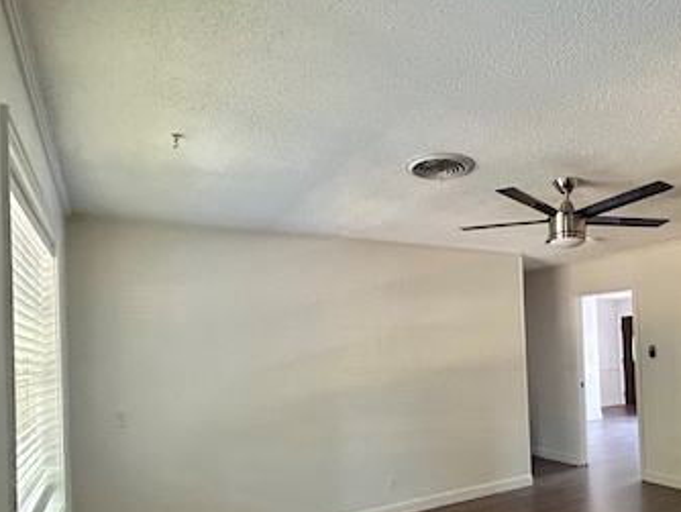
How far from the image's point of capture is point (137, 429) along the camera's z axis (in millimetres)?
3777

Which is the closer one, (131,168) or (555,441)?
(131,168)

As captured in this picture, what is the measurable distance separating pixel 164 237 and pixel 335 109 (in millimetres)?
2224

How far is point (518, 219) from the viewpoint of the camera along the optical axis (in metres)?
3.86

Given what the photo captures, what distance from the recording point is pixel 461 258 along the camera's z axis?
16.8 ft

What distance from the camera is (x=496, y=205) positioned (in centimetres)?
355

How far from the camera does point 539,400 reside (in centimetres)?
621

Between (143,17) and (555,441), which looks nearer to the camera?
(143,17)

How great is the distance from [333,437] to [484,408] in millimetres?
1609

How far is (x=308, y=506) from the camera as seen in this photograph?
4053mm

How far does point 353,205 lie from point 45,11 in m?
2.02

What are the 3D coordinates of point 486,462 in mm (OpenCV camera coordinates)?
(1434, 2029, 4795)

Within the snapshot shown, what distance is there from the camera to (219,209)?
375 centimetres

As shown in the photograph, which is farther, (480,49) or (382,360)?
(382,360)

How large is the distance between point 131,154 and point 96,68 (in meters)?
0.80

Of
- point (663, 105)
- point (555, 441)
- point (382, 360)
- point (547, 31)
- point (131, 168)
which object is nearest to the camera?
point (547, 31)

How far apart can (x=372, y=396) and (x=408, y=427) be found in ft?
1.54

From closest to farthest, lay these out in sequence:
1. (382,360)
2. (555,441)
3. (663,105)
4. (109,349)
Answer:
(663,105)
(109,349)
(382,360)
(555,441)

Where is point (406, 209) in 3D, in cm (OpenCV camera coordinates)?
(48, -29, 367)

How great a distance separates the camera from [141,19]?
1.83 metres

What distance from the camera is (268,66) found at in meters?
2.02

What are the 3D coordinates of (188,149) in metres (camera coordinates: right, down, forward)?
(-0.66, -0.46, 2.80)

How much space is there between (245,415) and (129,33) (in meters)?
2.82
